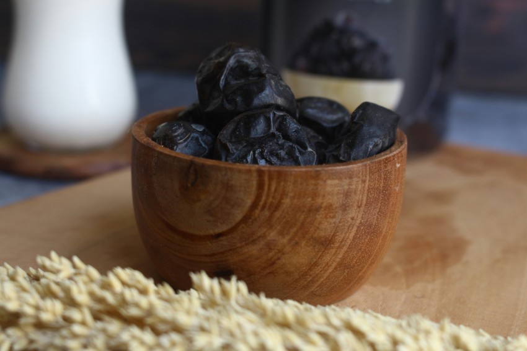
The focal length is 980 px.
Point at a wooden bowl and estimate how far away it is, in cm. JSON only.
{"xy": [265, 217], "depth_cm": 34.4}
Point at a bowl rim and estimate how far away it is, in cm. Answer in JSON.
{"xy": [209, 162], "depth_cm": 34.3}
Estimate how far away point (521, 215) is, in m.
0.501
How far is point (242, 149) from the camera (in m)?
0.359
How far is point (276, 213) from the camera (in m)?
0.344
